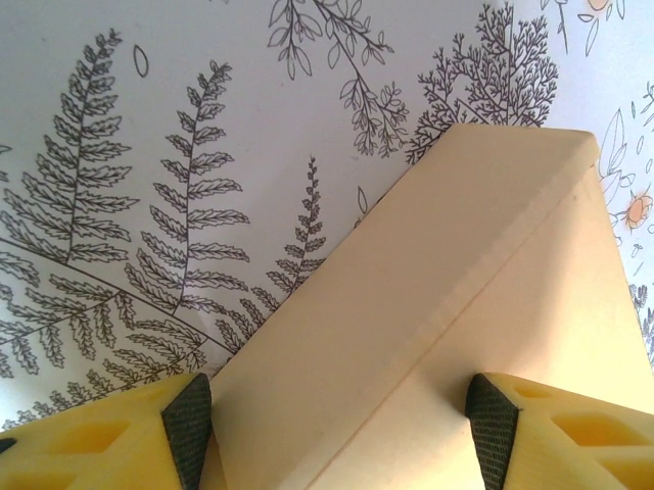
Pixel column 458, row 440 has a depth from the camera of 9.2 centimeters.
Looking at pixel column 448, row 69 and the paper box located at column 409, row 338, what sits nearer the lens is the paper box located at column 409, row 338.
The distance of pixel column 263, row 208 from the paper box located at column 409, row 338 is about 4.5 centimeters.
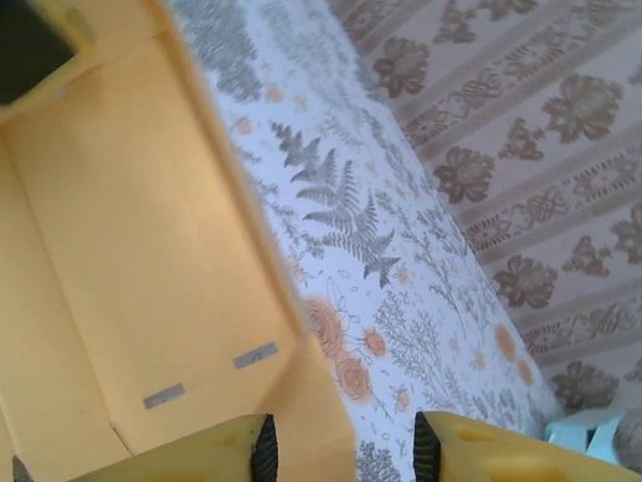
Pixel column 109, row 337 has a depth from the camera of 20.4 centimeters.
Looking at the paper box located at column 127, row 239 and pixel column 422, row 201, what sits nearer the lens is the paper box located at column 127, row 239.
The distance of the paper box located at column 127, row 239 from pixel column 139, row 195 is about 2.0 centimeters.
